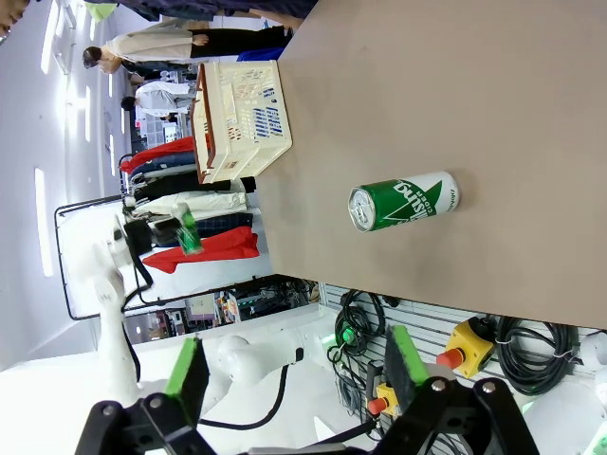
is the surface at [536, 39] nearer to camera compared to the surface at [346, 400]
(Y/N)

Y

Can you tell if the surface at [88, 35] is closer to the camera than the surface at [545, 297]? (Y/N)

N

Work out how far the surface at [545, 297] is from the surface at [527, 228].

7.6 cm

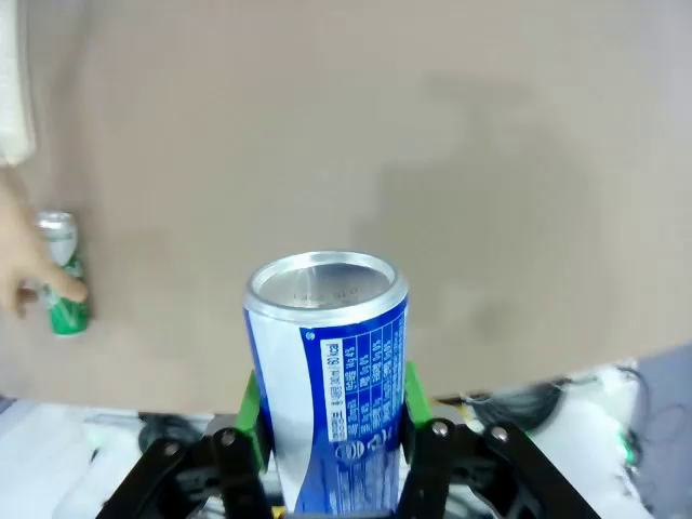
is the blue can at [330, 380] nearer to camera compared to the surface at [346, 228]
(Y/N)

Y

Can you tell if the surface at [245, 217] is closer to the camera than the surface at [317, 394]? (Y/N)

N

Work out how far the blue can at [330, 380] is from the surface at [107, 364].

45.6 cm

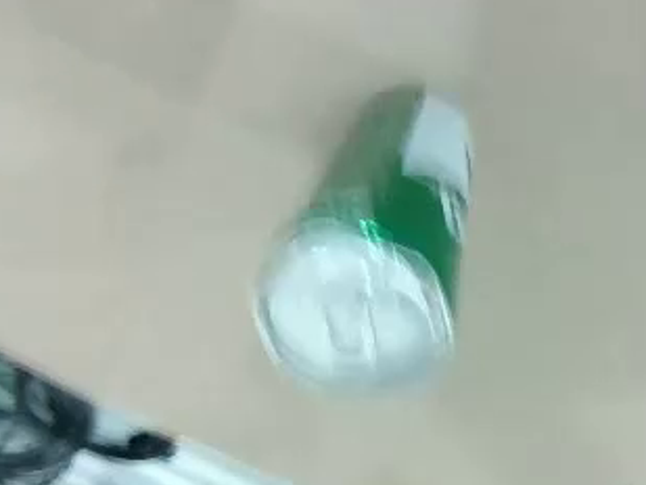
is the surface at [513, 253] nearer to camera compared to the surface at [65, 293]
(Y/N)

Y

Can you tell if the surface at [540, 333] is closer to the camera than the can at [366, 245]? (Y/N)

N

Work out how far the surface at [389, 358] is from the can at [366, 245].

3.3 cm

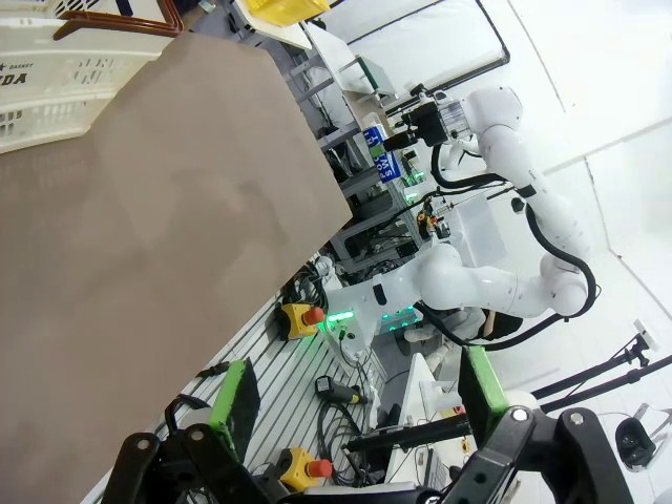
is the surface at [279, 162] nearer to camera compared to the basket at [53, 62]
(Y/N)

N

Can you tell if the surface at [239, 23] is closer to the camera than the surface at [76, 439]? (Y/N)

N

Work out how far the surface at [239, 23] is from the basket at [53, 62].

98.1 cm

